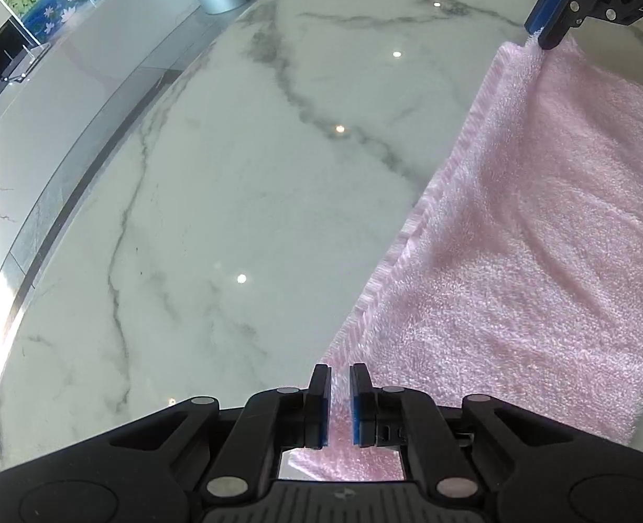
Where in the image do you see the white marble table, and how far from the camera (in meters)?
(229, 167), 0.294 meters

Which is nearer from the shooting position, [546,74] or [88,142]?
[546,74]

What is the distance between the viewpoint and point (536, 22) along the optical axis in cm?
19.8

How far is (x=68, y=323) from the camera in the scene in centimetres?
28.4

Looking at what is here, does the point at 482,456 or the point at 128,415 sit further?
the point at 128,415

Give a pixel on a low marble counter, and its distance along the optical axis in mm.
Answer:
[45, 104], 937 mm

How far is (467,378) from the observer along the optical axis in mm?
175

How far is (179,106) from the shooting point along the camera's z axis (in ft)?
1.136

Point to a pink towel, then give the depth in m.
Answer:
(544, 256), 0.184 m

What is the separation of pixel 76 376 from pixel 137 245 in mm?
119

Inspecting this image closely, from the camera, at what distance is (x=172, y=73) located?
1.085 metres

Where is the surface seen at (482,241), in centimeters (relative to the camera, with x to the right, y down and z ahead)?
(8.5, -1.2, 19.6)

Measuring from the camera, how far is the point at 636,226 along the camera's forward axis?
0.559 feet

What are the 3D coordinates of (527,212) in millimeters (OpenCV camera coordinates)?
(115, -28, 196)

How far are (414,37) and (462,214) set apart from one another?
0.203 m

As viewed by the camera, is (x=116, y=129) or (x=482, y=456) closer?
(x=482, y=456)

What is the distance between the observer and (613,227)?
6.95 inches

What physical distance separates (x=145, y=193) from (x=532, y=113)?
1.007 feet

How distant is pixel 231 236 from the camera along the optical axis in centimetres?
26.8

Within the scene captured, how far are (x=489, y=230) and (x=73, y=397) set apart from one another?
0.323m
